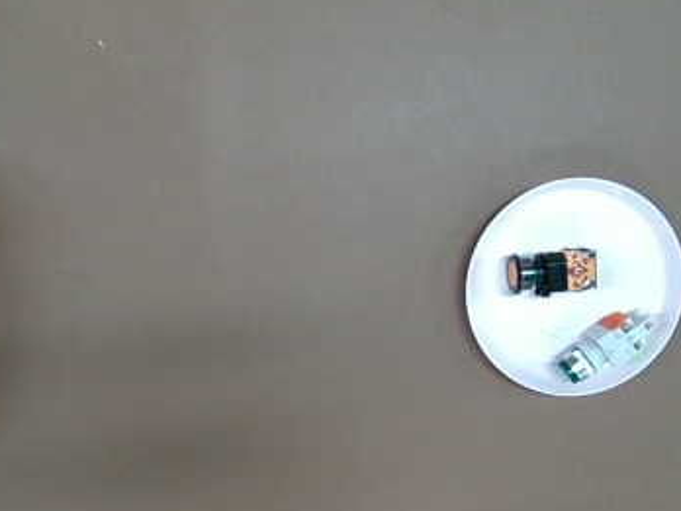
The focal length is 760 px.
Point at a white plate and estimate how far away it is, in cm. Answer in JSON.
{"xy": [521, 331], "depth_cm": 65.4}
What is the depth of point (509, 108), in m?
0.63
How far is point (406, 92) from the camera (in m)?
0.63
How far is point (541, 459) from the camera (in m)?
0.68
